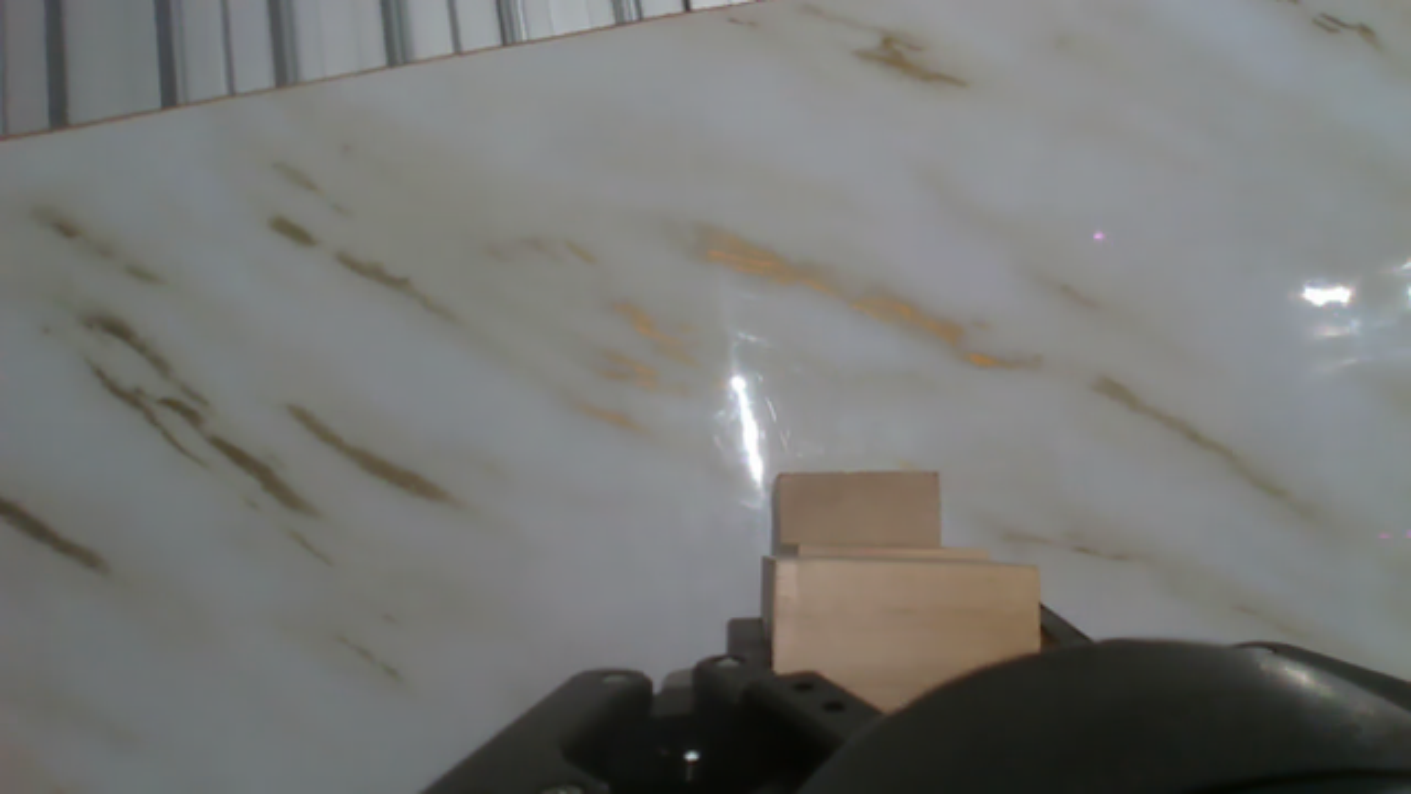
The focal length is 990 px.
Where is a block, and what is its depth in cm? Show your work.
Location: (845, 508)
Endpoints: (777, 510), (938, 510)
Apparent size = 938 - 777 = 161 px
Real size ≈ 4.7 cm
Depth = focal length · real size / apparent size = 990 · 4.7 / 161 = 28.9 cm
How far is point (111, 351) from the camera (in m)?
0.365
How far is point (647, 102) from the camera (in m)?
0.376
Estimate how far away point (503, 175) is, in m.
0.373
